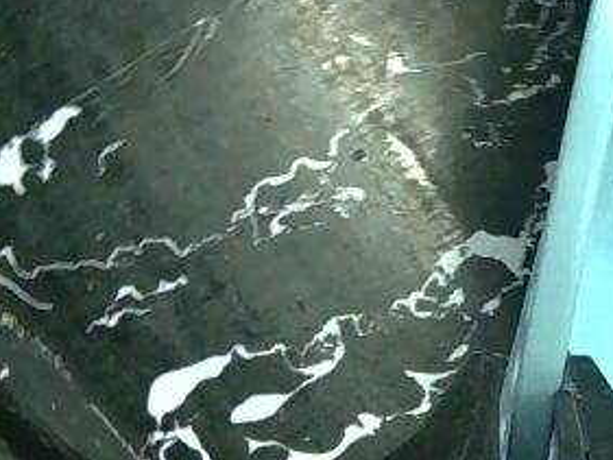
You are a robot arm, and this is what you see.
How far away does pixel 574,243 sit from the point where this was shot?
approx. 11.3 centimeters

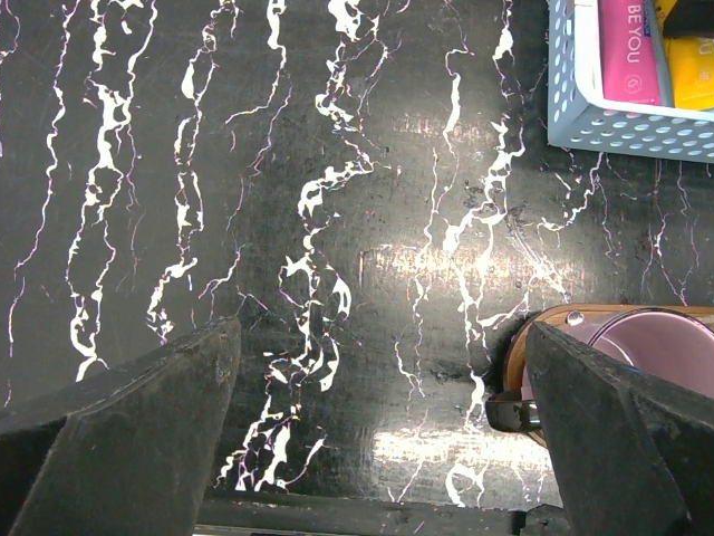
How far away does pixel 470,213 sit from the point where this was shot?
approx. 35.1 centimeters

